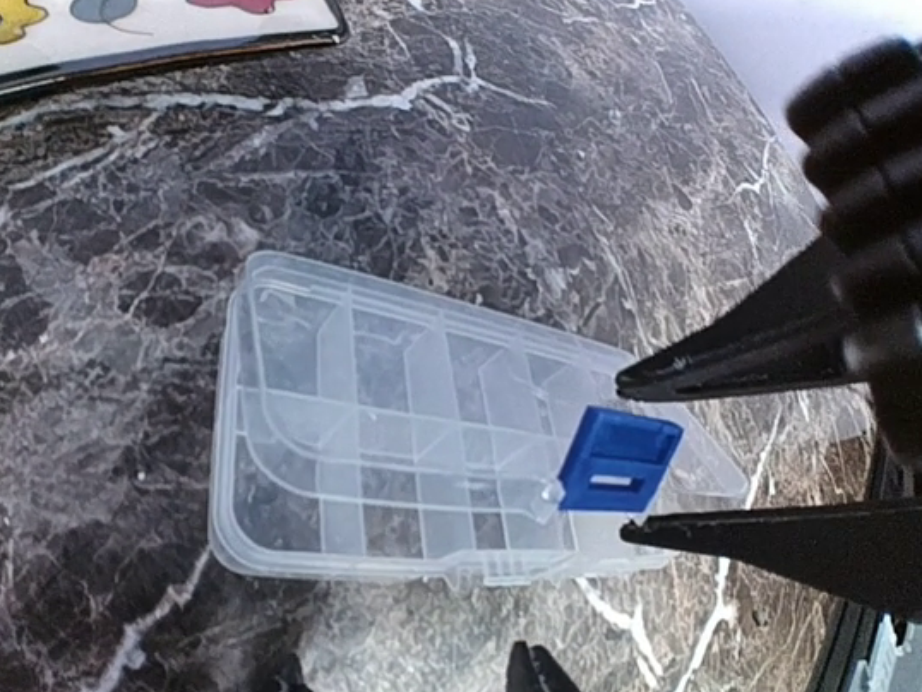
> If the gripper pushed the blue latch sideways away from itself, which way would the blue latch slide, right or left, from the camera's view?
Right.
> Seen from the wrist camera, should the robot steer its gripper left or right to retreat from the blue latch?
Left.
